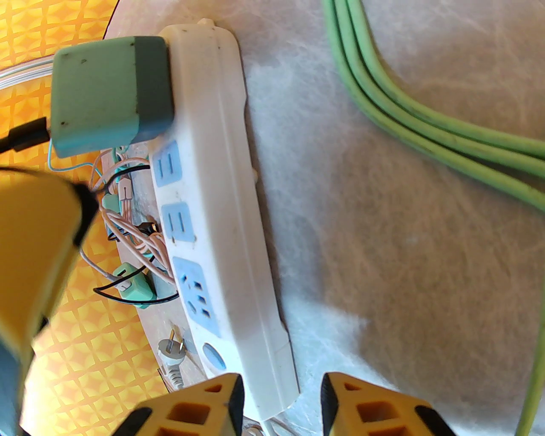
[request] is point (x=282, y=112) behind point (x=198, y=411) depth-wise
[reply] yes
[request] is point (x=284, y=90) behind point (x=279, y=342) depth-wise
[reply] no
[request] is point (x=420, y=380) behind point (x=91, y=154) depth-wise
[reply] no
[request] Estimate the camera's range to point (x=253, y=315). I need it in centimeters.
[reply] about 10.8 cm
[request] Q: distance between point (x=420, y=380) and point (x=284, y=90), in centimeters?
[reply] about 11.3 cm
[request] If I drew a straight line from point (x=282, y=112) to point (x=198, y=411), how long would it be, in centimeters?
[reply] about 10.3 cm
